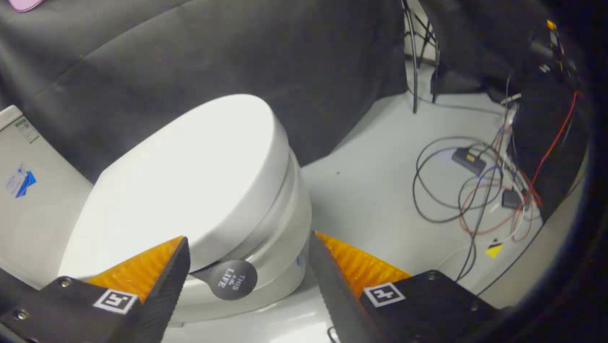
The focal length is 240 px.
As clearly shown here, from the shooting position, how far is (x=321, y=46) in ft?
1.91

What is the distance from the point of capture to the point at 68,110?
0.45 m

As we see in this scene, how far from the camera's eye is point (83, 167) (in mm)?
595

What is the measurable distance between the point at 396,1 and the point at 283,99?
0.60 metres

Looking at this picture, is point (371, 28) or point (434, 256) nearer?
point (434, 256)

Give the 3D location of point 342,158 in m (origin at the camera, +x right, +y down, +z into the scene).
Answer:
(0.125, -0.044, 0.752)

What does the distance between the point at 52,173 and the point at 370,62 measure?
958 millimetres

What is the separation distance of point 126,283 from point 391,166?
26.95 inches

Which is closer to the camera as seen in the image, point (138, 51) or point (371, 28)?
point (138, 51)

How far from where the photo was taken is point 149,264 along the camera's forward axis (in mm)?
92

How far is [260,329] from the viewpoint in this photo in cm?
35.1

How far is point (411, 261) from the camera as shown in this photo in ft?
1.50

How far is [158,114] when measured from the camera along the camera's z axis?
57.3 cm

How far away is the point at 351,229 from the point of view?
557 mm

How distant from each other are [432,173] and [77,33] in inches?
43.16

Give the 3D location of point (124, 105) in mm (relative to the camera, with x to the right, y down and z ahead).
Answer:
(-511, -216, 518)

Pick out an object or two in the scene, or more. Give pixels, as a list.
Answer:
- toilet (278, 235)
- closed lid (191, 185)
